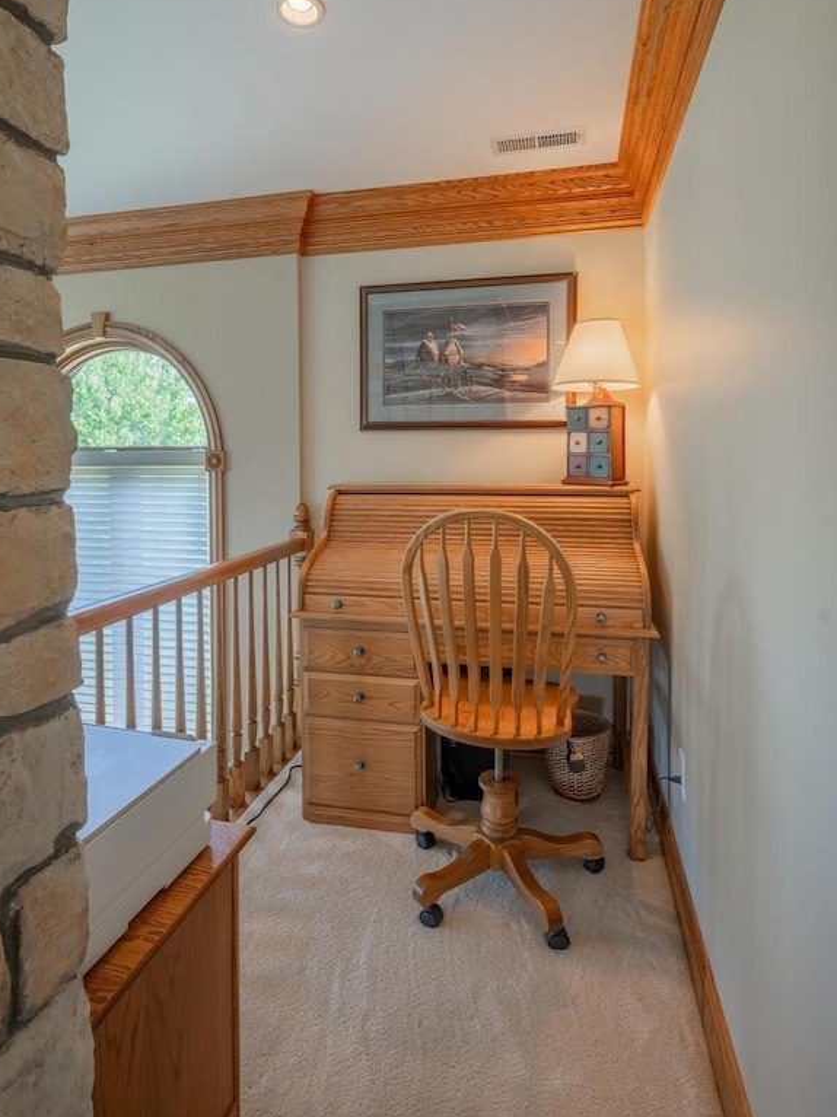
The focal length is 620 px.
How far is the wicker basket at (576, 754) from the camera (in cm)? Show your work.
Edges: (578, 709), (578, 802)
Physical span ≈ 34.0 cm
Span in the image = 802 - 709 = 93 px
Distance = focal length * physical span / span in the image = 620 * 34.0 / 93 = 226.7 cm
